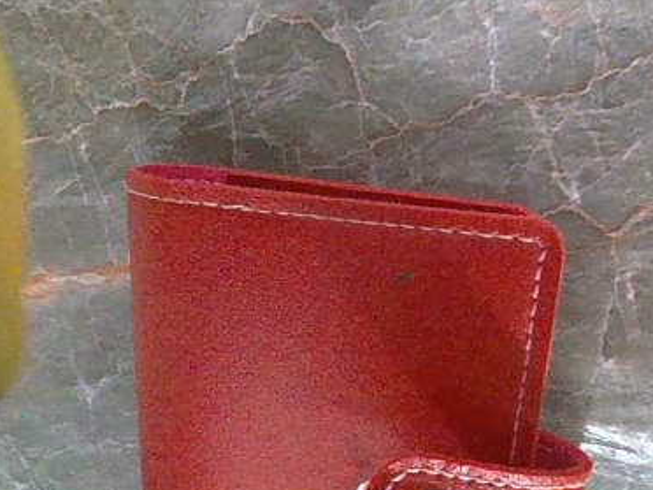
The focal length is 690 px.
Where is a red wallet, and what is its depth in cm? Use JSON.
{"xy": [341, 339], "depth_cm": 10.8}
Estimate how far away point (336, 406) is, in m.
0.111
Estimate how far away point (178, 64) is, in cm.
12.7
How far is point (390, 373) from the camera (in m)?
0.109
